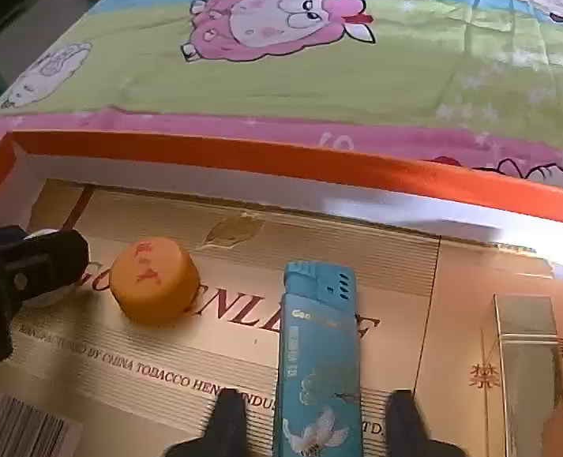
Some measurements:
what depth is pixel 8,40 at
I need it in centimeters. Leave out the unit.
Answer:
196.0
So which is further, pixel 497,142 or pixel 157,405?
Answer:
pixel 497,142
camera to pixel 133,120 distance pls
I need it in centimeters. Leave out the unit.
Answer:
23.5
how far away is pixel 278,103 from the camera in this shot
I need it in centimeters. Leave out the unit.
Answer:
22.5
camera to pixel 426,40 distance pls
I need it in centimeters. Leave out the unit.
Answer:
24.5
